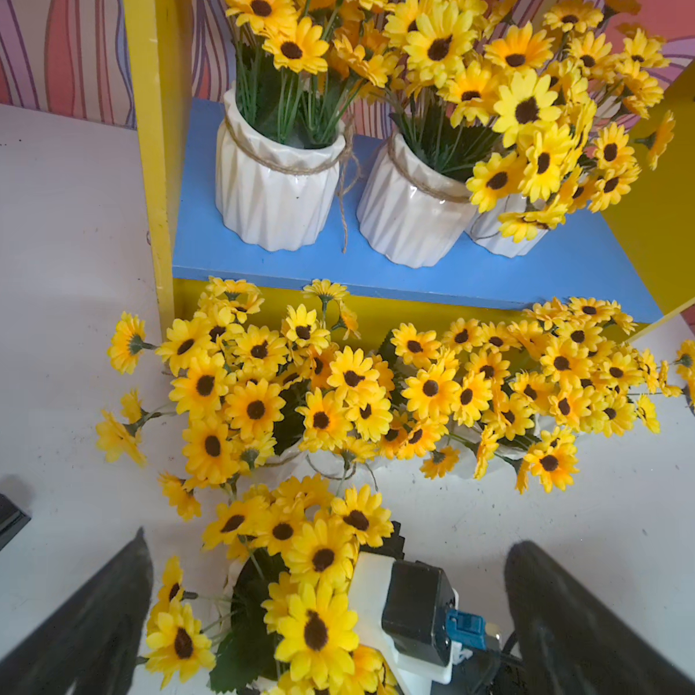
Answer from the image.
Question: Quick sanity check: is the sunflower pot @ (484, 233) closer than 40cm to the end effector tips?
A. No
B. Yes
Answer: B. Yes

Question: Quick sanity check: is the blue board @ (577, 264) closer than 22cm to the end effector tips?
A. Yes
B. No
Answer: B. No

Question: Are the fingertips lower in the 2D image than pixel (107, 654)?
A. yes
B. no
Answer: B. no

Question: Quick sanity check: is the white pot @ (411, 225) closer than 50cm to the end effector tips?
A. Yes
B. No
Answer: A. Yes

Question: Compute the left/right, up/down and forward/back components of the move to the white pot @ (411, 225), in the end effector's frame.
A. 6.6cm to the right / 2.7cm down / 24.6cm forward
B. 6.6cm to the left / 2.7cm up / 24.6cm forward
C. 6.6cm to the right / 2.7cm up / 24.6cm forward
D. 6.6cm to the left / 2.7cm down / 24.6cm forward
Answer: C. 6.6cm to the right / 2.7cm up / 24.6cm forward

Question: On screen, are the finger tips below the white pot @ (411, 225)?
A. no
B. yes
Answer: B. yes

